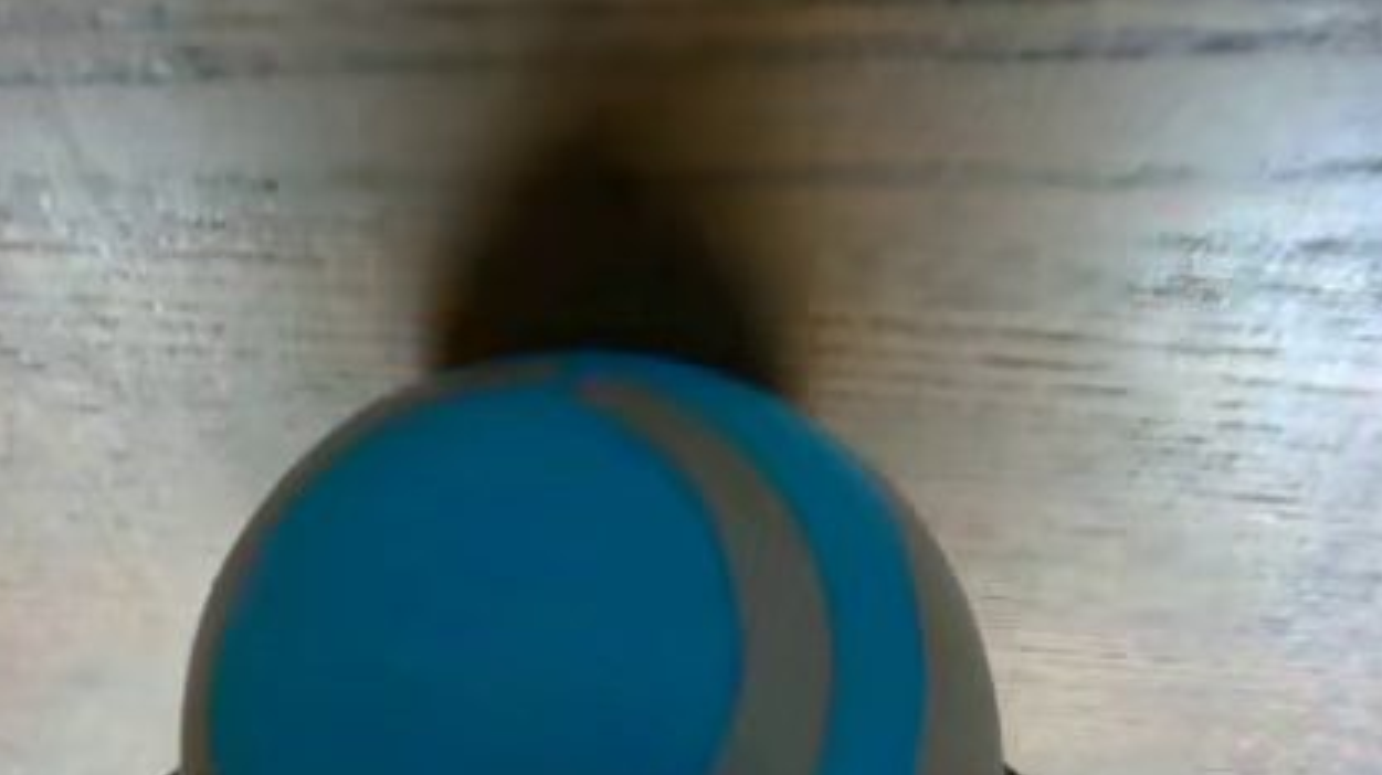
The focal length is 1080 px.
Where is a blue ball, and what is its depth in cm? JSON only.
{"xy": [591, 730], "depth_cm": 6.4}
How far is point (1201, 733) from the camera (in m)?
0.124
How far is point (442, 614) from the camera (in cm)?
6.7
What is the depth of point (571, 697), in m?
0.064
